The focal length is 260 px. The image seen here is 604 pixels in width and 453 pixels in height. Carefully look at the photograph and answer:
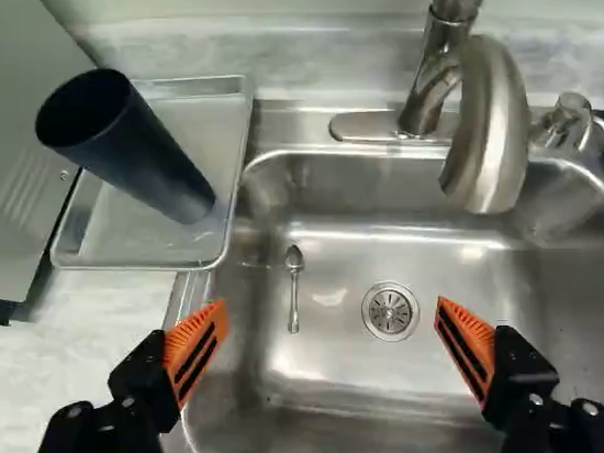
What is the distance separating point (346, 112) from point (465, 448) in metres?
0.539

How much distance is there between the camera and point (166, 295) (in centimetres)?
35.3

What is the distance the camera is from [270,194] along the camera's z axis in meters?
0.477

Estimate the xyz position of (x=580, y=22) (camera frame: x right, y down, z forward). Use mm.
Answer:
(375, -277, 320)

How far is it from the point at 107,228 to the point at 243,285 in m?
0.206

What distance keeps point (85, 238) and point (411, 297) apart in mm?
553

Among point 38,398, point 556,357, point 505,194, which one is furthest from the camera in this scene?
point 556,357

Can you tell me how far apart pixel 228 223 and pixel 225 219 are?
0.073ft

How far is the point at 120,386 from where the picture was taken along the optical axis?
107 mm

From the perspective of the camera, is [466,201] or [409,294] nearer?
[466,201]

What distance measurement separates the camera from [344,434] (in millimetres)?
388

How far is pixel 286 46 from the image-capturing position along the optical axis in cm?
40.6

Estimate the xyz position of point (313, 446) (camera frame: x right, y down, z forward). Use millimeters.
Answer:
(16, 323, 363)

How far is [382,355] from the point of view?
47.5 centimetres

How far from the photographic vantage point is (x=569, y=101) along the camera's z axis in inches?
12.39

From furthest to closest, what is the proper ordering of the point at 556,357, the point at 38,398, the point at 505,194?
1. the point at 556,357
2. the point at 38,398
3. the point at 505,194

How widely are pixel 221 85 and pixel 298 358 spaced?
50.2cm

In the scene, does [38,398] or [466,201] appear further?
[38,398]

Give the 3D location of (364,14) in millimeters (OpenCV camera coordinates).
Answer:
(86, -290, 371)

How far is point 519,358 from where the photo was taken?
101 mm

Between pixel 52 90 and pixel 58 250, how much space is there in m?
0.207

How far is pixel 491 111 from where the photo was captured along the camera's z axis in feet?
0.502

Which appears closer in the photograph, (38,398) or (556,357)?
(38,398)
